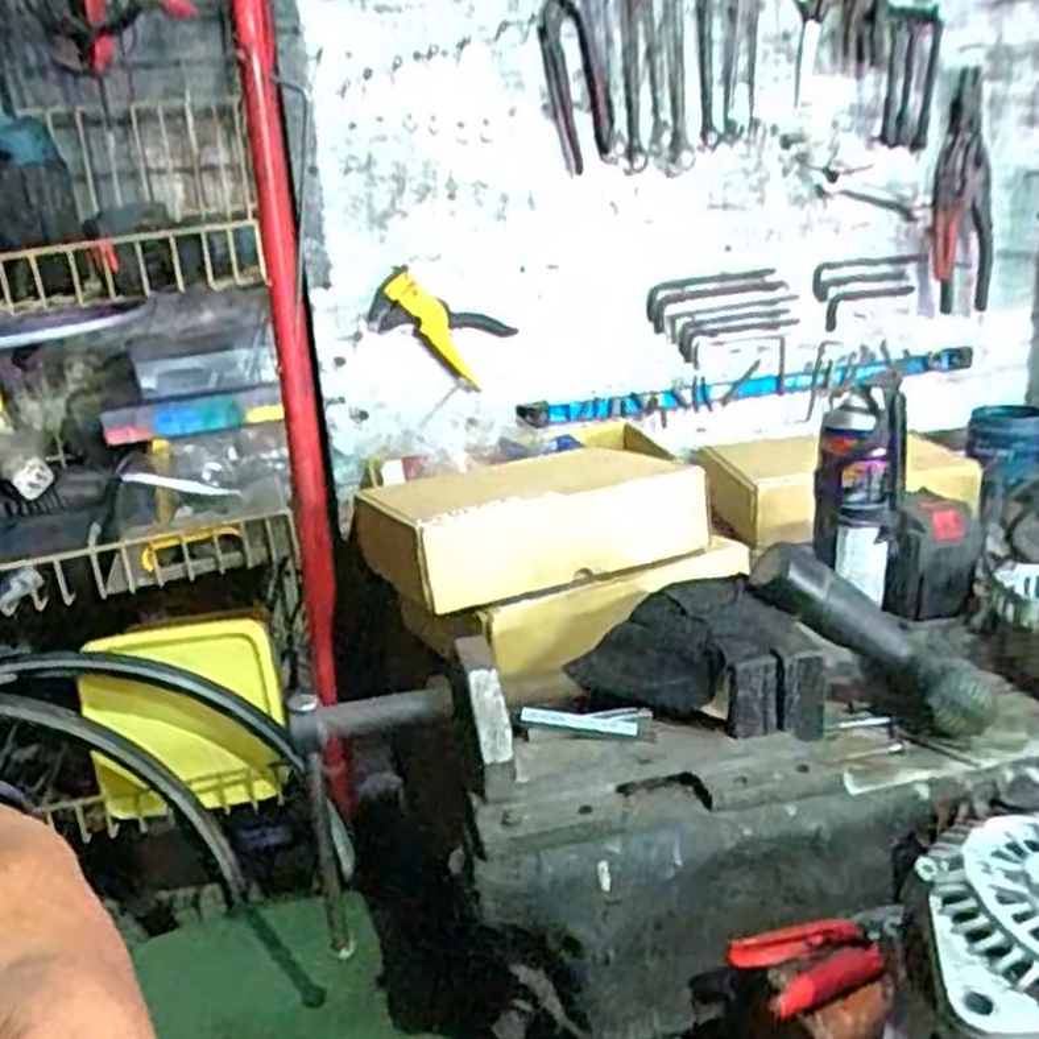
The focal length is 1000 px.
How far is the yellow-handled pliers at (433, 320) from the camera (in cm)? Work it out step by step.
Opposite edges: (395, 268), (514, 336)
Real span across the line of sight ≈ 16.6 cm
Span in pixels = √((514 - 395)² + (336 - 268)²) = 137 px
Distance = focal length × real span / span in pixels = 1000 × 16.6 / 137 = 121.2 cm
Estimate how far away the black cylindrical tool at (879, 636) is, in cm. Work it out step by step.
Opposite edges: (755, 560), (989, 727)
Real span across the line of sight ≈ 21.4 cm
Span in pixels = √((989 - 755)² + (727 - 560)²) = 287 px
Distance = focal length × real span / span in pixels = 1000 × 21.4 / 287 = 74.6 cm
